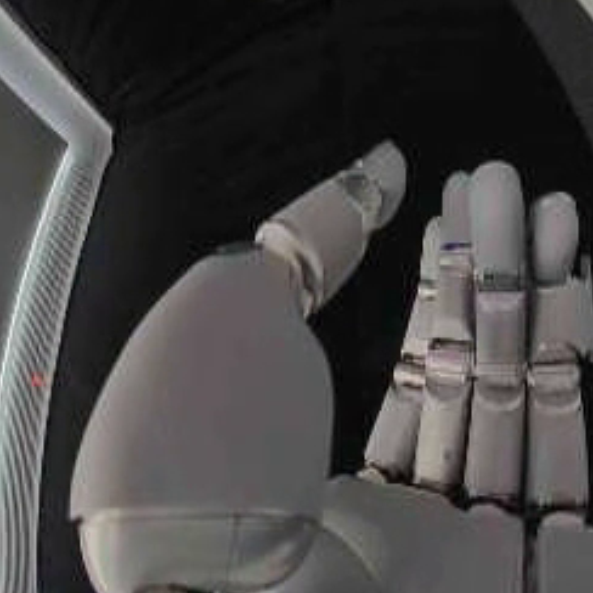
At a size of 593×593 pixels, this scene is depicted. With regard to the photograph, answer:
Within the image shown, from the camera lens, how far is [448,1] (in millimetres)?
759

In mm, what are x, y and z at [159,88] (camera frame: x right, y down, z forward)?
(-656, -755, 1352)

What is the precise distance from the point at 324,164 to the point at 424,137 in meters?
0.253

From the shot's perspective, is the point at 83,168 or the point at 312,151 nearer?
the point at 312,151

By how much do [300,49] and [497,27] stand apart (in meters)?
0.623

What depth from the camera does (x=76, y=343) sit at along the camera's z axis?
116.1 cm

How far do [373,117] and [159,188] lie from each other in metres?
0.778

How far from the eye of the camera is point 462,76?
67.6cm

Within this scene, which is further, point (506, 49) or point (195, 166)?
point (195, 166)

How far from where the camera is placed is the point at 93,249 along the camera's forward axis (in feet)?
4.134

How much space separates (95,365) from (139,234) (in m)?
0.403

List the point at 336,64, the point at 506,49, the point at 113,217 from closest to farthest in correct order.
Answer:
the point at 506,49 < the point at 336,64 < the point at 113,217

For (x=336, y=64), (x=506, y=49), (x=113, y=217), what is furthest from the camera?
(x=113, y=217)

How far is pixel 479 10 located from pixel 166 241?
1.107 m

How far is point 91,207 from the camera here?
1.321 m

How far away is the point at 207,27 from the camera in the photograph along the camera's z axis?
1.201 metres

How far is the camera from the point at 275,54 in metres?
1.036

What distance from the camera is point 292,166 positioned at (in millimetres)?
851

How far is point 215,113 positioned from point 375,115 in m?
0.609

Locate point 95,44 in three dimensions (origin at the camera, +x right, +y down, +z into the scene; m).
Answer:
(-0.897, -0.846, 1.134)

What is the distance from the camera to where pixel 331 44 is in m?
0.923

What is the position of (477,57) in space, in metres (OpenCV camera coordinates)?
(0.449, -0.499, 0.669)

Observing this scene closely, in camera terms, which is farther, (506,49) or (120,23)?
(120,23)
